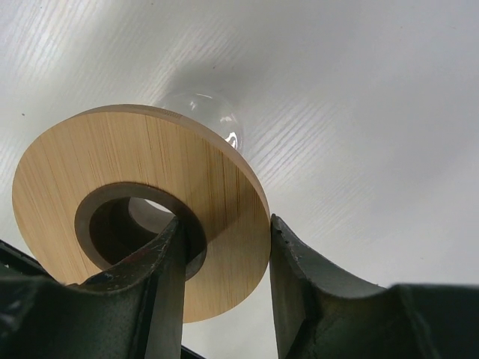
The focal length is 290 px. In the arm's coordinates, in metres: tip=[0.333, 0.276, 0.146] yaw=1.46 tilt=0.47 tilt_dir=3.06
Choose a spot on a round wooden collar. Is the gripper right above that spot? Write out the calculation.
Round wooden collar: at (118, 152)
Where the gripper would land: (232, 221)
Gap right in the picture ≈ -0.045 m
Gap up in the picture ≈ 0.041 m
Picture right, in the arm's axes = (cos(yaw), sin(yaw)) = (cos(1.46), sin(1.46)) = (0.111, 0.994)
Picture up, in the arm's axes = (-sin(yaw), cos(yaw)) = (-0.994, 0.111)
Move = gap right × picture right + gap up × picture up = -0.045 × (0.111, 0.994) + 0.041 × (-0.994, 0.111) = (-0.046, -0.040) m
Target = tip + move = (0.333, 0.276) + (-0.046, -0.040) = (0.287, 0.236) m
Length of the move = √((-0.046)² + (-0.040)²) = 0.061 m
Lined up (within 0.02 m)? 0.061 ≥ 0.02, so no
